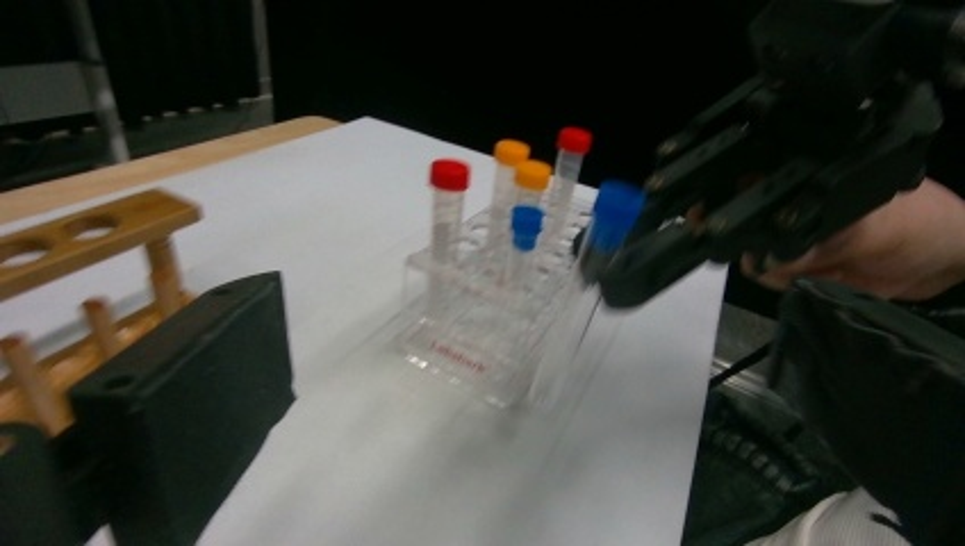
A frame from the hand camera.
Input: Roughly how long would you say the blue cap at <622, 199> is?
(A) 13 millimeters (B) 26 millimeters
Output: B
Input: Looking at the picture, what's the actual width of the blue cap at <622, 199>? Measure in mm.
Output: 14 millimeters.
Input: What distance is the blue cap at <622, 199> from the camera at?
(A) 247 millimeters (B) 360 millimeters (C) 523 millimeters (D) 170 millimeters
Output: D
